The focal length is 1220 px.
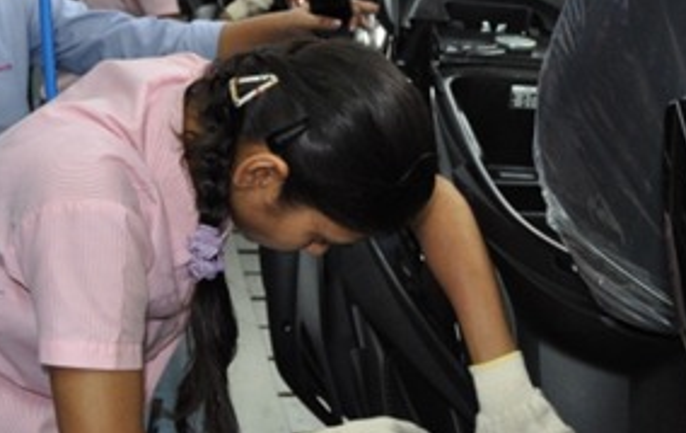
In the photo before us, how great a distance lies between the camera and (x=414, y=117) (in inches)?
47.7

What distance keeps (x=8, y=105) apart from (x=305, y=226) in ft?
3.29

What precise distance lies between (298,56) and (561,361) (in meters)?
0.76

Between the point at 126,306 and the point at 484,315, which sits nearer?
the point at 126,306

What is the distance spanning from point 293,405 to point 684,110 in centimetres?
223

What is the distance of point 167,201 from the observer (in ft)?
4.14

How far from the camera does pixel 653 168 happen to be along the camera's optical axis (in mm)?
1618

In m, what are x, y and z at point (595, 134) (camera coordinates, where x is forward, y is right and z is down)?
(1.70, 0.35, -0.12)

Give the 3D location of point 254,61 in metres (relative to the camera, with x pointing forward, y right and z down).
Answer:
(1.26, -0.08, -0.15)

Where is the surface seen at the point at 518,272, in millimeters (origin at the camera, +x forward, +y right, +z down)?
(1845, 265, 84)

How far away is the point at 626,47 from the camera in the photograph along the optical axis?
1657mm

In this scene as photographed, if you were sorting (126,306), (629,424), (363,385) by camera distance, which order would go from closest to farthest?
(126,306), (629,424), (363,385)

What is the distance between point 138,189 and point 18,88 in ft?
3.11

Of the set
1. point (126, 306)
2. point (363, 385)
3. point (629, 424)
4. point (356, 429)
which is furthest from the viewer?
point (363, 385)

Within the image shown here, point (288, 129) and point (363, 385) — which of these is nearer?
point (288, 129)

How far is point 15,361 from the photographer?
4.46ft

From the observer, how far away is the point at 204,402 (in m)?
1.33

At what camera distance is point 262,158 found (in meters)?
1.19

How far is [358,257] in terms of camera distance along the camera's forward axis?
2036 millimetres

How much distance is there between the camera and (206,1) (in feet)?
19.7

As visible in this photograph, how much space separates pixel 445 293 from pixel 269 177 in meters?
0.69

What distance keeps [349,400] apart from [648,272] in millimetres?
720

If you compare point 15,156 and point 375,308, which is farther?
point 375,308
